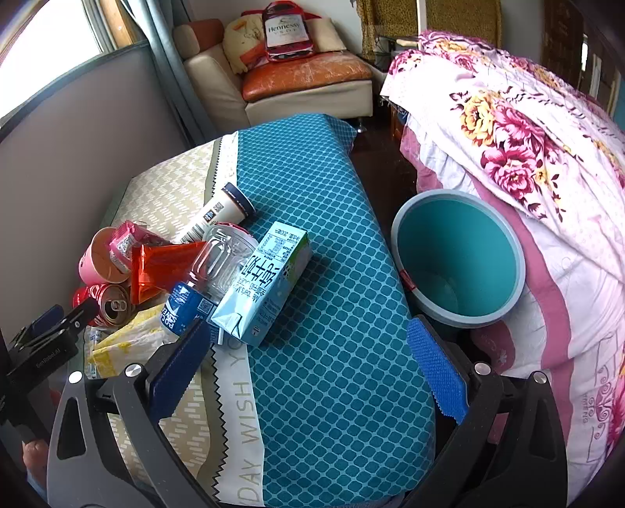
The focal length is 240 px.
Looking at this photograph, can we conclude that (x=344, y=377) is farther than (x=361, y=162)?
No

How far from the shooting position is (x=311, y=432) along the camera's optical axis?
6.92 inches

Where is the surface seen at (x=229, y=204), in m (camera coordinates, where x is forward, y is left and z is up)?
(0.287, 0.100, 0.060)

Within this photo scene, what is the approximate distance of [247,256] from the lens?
247mm

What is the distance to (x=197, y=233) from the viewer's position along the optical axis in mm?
278

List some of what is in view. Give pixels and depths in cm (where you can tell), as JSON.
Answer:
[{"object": "orange cushion", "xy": [305, 74], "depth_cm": 92.4}, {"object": "teal bin", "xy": [461, 269], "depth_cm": 45.0}, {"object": "light blue milk carton", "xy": [265, 285], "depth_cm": 21.2}, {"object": "blue label", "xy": [185, 307], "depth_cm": 19.9}, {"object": "flowered pink bedspread", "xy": [527, 156]}]

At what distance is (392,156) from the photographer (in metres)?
1.156

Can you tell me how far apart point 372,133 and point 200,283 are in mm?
1354

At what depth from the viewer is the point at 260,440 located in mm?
175

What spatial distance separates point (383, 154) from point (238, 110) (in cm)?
78.7

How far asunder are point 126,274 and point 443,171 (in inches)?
27.33

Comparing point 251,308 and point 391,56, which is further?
point 391,56

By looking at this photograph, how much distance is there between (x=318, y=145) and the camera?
392mm

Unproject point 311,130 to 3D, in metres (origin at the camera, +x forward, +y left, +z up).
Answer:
(0.428, -0.006, 0.237)

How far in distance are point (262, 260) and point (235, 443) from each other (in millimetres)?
193

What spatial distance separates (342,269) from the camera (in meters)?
0.261

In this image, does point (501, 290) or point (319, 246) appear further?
point (501, 290)

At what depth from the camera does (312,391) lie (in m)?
0.199
